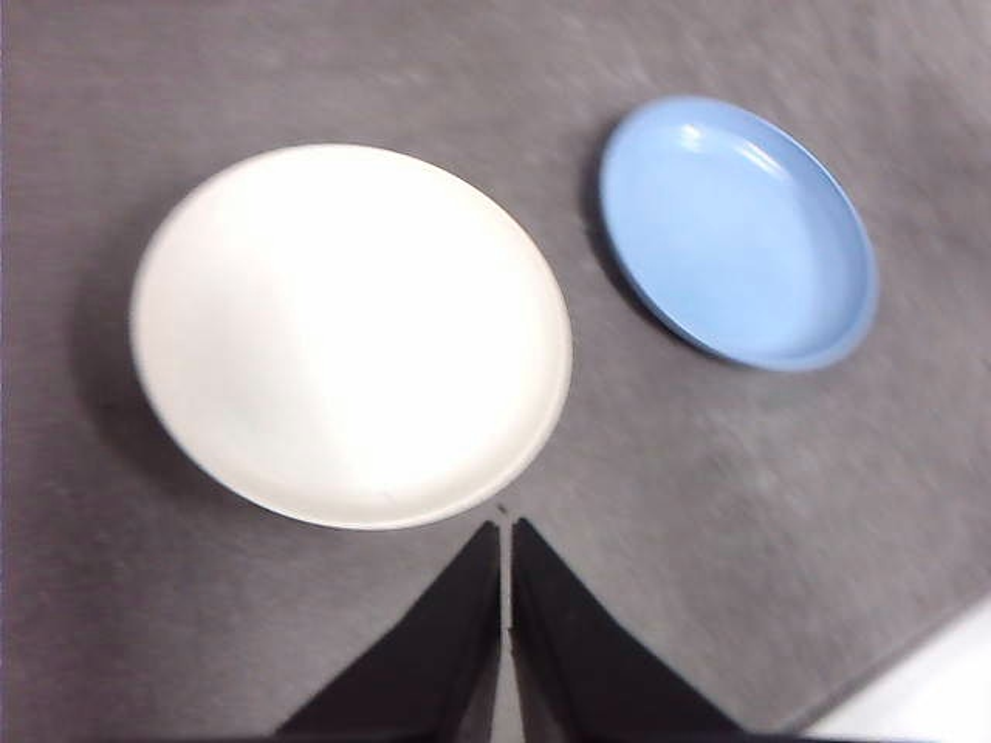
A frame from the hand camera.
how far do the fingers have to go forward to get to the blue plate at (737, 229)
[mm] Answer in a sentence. In the gripper's forward direction, the gap from the tips to the blue plate at (737, 229) measures 375 mm.
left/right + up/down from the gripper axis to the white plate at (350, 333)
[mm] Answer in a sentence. The in-plane displacement from the gripper axis to the white plate at (350, 333) amounts to 80 mm to the left and 35 mm down.
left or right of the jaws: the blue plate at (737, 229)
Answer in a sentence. To grasp the blue plate at (737, 229), the jaws have to slide right.
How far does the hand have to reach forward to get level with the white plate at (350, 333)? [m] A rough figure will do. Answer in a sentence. The forward distance from the fingertips along the gripper's pointing direction to the white plate at (350, 333) is 0.24 m.
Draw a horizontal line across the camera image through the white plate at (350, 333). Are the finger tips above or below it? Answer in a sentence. The finger tips appear below the white plate at (350, 333) in the camera image.
